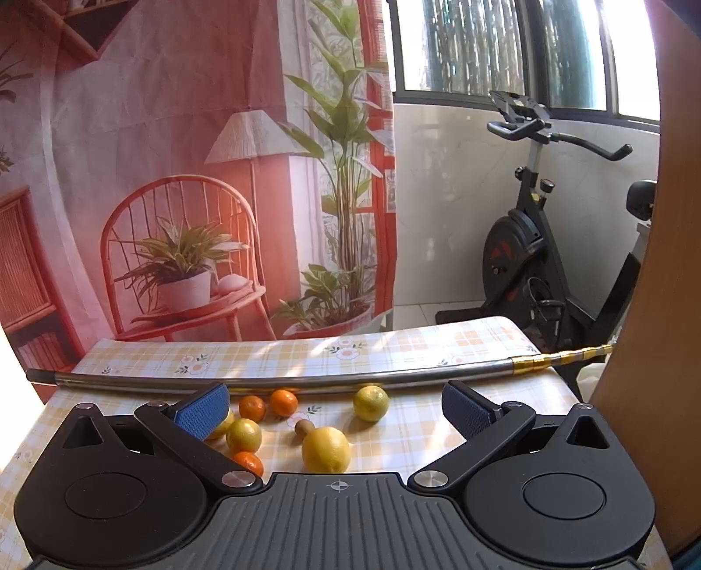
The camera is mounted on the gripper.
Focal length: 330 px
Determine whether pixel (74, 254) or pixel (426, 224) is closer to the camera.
Pixel (74, 254)
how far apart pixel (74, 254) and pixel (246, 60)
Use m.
0.602 m
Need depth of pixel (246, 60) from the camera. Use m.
0.597 m
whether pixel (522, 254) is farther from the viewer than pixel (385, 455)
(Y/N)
Y
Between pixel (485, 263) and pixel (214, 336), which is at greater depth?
Pixel (485, 263)
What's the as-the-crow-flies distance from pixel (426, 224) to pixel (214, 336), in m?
1.047 m
